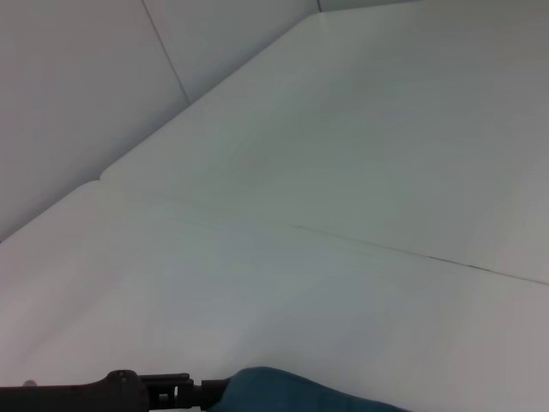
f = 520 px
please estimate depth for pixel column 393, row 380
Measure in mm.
348 millimetres

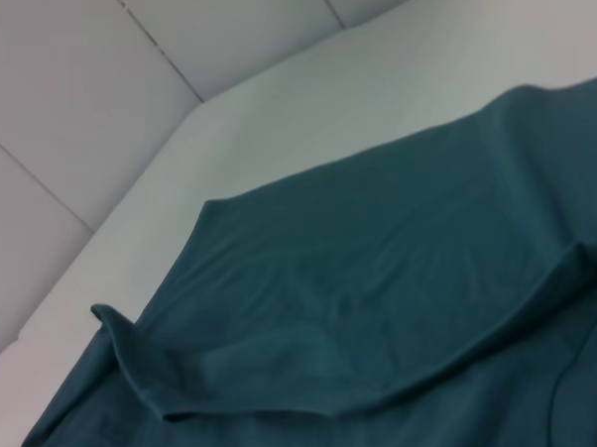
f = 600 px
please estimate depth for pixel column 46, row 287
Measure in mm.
947 millimetres

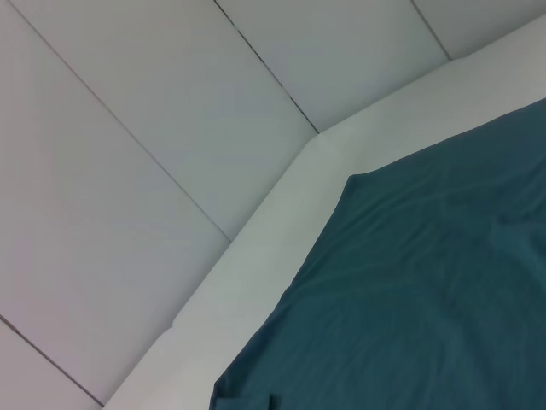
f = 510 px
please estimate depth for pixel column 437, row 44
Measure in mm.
961 millimetres

